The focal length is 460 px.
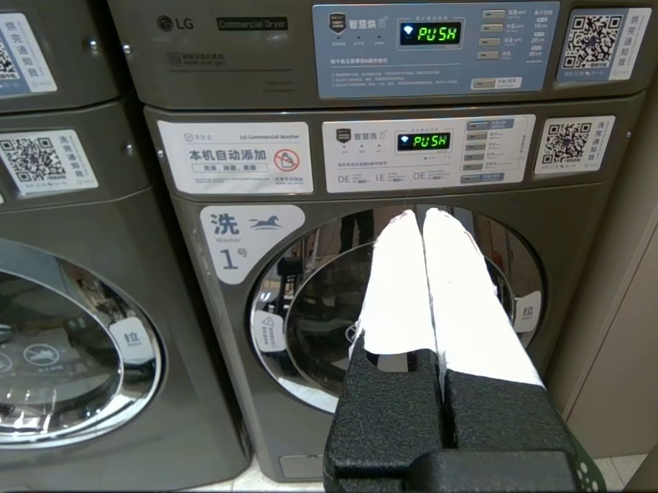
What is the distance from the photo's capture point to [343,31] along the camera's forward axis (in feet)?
1.692

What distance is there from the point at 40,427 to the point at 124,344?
0.299 m

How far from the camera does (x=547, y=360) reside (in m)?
0.944

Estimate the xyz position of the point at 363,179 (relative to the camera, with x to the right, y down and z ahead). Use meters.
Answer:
(0.047, -0.091, 0.636)

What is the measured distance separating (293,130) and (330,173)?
0.076 m

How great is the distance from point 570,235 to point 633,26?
12.87 inches

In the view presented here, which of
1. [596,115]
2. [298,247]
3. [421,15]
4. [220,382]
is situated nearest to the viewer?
[421,15]

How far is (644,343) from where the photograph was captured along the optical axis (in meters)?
0.864

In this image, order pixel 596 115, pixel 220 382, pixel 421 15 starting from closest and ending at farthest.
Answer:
pixel 421 15
pixel 596 115
pixel 220 382

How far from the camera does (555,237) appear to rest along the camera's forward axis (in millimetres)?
727

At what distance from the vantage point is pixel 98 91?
1.994ft

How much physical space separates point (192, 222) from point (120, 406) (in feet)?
1.596

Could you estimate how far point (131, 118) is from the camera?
2.130ft

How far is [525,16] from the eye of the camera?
50.4 cm

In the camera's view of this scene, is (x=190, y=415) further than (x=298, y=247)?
Yes

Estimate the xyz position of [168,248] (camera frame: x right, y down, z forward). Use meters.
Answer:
(-0.255, 0.003, 0.780)

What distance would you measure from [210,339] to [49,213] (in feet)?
1.213

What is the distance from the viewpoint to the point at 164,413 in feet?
3.298

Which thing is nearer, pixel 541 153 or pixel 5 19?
pixel 5 19

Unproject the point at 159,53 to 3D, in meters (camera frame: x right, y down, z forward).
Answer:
(-0.189, -0.217, 0.545)

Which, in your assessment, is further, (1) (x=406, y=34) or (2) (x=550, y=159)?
(2) (x=550, y=159)

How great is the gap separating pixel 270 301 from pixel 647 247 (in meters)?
0.632

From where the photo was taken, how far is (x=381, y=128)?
58.8 cm
